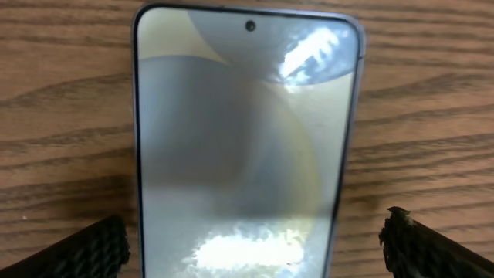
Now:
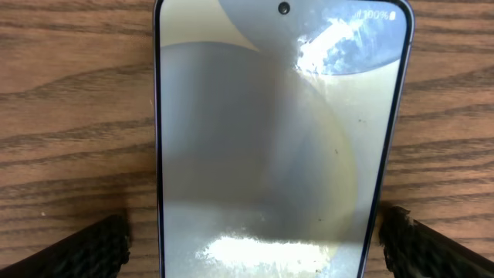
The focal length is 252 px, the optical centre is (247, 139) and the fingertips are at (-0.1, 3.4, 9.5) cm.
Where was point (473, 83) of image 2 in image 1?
[419, 92]
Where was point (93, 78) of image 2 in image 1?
[75, 87]
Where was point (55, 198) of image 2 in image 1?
[37, 201]
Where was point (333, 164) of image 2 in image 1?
[298, 164]
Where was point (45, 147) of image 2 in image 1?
[27, 153]
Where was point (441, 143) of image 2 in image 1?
[395, 144]
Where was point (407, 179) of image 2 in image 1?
[367, 178]
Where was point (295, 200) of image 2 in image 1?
[265, 197]
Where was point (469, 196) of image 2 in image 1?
[421, 191]
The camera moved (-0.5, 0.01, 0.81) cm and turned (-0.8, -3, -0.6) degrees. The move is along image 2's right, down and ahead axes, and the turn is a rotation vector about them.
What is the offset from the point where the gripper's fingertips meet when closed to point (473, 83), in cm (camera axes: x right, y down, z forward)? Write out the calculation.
Same point in image 1: (419, 92)
Lens distortion: small
With the camera's turn undone = (419, 92) rotated by (0.8, 3, 0.6) degrees = (440, 88)
Disparity in x = 440 - 473 = -33 px
Pixels from centre = 440 - 247 = 193 px
Depth = (focal length * move right - pixels from centre * move ahead) / disparity = (252 * (-0.5) - 193 * 0.81) / (-33) = (-126 - 156.33) / (-33) = -282.33 / (-33) = 8.6 cm
Right of the camera = (x - centre x) * depth / focal length = (473 - 247) * 8.6 / 252 = 7.7 cm
Down from the camera = (y - centre y) * depth / focal length = (83 - 139) * 8.6 / 252 = -1.9 cm
Offset = (right, down, depth) - fingertips = (7.7, -1.9, 8.6) - (-0.1, 3.4, 9.5) = (7.8, -5.3, -0.9) cm
Between the fingers? no
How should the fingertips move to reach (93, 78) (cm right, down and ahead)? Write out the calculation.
Same point in image 1: (75, 87)
Lens distortion: small
With the camera's turn undone = (75, 87) rotated by (0.8, 3, 0.6) degrees = (94, 83)
Disparity in y = 83 - 78 = 5 px, too small to triangulate
Estimated depth ~ 8.4 cm
Right of the camera = (x - centre x) * depth / focal length = (93 - 247) * 8.4 / 252 = -5.1 cm
Down from the camera = (y - centre y) * depth / focal length = (78 - 139) * 8.4 / 252 = -2.0 cm
Offset = (right, down, depth) - fingertips = (-5.1, -2.0, 8.4) - (-0.1, 3.4, 9.5) = (-5.0, -5.4, -1.1) cm
Between the fingers? no
